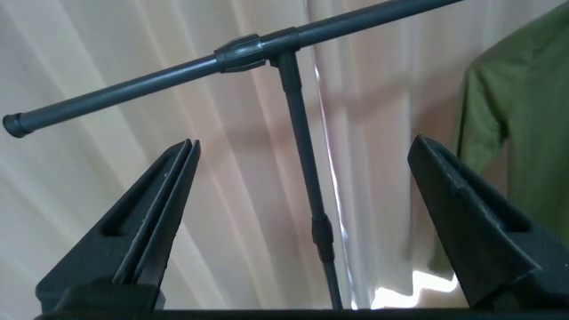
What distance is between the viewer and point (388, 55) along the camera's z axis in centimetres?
57.5

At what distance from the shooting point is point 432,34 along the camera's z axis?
22.75 inches

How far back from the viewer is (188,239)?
0.74 metres

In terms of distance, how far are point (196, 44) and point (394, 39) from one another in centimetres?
36.9

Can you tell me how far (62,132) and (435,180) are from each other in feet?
2.14

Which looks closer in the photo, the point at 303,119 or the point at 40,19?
the point at 303,119

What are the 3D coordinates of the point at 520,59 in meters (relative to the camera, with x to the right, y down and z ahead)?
(0.363, -0.151, 0.435)

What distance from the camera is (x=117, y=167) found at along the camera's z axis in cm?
61.7

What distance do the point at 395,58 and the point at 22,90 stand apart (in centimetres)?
69.5

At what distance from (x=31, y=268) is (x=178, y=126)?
0.53m

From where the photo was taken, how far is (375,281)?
101.0cm

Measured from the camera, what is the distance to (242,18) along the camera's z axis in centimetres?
51.2

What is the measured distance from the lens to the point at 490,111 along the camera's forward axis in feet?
1.60

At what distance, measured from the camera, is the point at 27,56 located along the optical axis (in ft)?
1.61

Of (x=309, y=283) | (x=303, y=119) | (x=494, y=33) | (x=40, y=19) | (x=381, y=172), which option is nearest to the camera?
(x=303, y=119)

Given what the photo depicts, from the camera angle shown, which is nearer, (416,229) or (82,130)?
(82,130)

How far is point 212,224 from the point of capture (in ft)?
2.44

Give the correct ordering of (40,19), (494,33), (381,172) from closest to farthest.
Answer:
(40,19) < (494,33) < (381,172)

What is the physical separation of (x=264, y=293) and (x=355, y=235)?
36.6cm

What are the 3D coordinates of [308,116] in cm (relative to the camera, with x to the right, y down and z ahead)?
(5.7, -8.9, 61.4)

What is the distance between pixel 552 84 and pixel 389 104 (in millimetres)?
265

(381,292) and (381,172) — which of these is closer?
(381,172)

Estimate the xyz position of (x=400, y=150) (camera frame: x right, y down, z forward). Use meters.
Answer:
(0.289, -0.021, 0.699)
